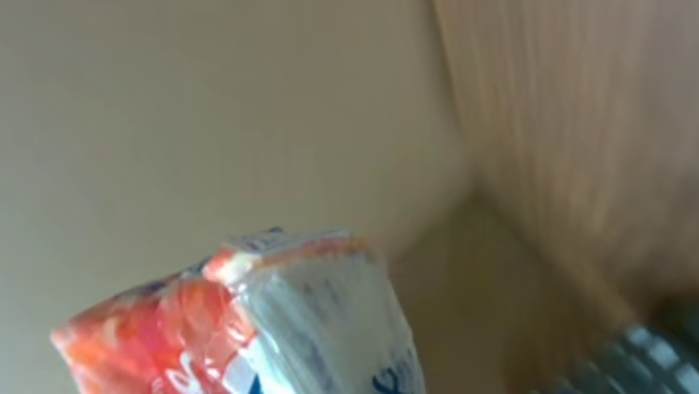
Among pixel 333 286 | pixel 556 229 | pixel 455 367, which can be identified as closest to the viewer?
pixel 333 286

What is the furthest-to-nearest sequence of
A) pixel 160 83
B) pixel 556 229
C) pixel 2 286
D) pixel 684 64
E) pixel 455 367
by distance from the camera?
1. pixel 455 367
2. pixel 556 229
3. pixel 2 286
4. pixel 160 83
5. pixel 684 64

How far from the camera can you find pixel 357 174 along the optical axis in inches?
25.11

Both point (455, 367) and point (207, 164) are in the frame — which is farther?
point (455, 367)

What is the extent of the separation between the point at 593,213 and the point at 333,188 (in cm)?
24.1

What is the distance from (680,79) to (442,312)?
24.06 inches

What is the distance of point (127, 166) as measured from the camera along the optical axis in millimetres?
417

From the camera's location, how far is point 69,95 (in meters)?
0.350

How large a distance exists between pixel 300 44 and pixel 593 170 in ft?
0.749

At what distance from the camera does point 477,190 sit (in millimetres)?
887

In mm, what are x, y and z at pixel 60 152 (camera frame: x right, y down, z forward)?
(-167, -25, 374)

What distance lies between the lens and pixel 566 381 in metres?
0.464

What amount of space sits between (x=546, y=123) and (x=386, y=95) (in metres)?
0.146

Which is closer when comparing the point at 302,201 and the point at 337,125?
the point at 337,125

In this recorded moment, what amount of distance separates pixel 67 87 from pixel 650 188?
1.147 feet

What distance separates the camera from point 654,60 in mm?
300

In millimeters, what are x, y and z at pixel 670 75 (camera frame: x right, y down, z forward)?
(150, -56, 298)

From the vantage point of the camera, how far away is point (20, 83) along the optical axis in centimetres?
32.6

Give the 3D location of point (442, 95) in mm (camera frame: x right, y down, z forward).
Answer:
(91, -98, 632)

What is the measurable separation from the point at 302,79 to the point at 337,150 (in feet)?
0.389

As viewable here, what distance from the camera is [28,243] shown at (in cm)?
41.0

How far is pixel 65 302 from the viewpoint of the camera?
47.9 centimetres
